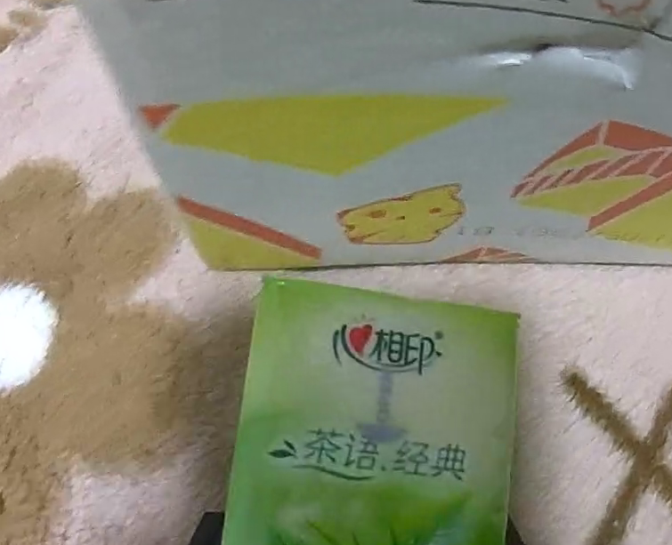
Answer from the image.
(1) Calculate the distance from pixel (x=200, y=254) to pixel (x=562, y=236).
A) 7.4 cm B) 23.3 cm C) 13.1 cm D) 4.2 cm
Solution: A) 7.4 cm
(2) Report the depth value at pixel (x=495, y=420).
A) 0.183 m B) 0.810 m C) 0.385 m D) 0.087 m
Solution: D) 0.087 m
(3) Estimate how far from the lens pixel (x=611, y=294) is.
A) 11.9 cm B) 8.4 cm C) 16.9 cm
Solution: A) 11.9 cm
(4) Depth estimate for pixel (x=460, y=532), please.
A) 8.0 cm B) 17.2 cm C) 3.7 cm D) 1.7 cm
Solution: A) 8.0 cm
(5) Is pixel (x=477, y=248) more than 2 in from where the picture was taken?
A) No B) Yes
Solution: B) Yes
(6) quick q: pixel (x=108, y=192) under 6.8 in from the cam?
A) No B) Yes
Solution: B) Yes
